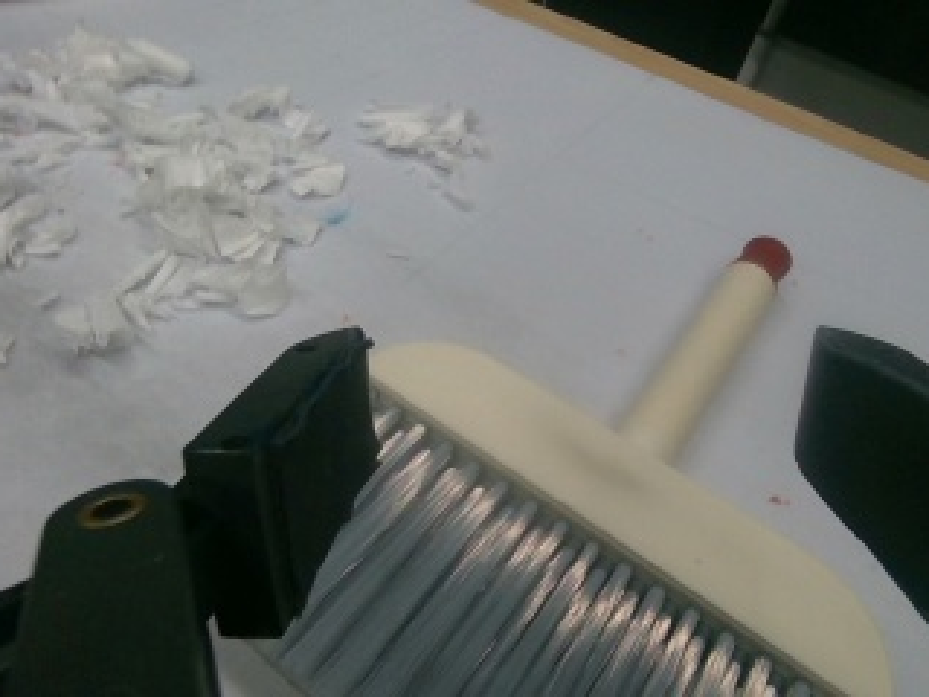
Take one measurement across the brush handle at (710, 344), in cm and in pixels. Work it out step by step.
Physical size ≈ 2.0 cm
Edge pixels: (687, 331), (732, 358)
Size in the image = √((732 - 687)² + (358 - 331)²) = 52 px
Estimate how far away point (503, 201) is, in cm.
29.5
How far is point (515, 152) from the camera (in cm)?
32.7
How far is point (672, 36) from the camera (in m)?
1.66
